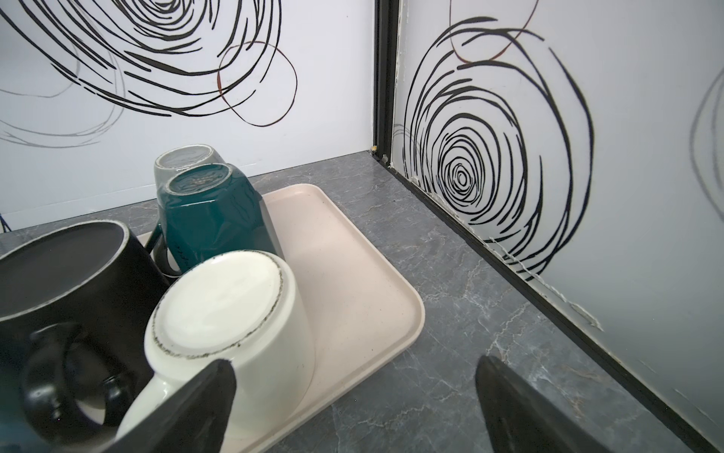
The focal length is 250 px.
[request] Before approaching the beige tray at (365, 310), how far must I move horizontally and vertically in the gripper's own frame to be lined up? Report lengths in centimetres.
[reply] 0.9 cm right / 7.7 cm down
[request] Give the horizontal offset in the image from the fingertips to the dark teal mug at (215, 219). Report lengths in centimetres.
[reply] 9.8 cm left
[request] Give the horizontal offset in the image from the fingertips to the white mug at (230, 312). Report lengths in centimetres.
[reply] 6.8 cm left
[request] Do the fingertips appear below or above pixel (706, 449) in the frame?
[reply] above
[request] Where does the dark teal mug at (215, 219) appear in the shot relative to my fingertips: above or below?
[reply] above
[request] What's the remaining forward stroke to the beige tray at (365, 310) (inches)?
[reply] 4.3 in
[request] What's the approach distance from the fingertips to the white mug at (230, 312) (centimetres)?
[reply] 4.0 cm
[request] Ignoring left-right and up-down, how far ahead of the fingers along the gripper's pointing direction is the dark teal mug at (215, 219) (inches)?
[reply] 3.8 in
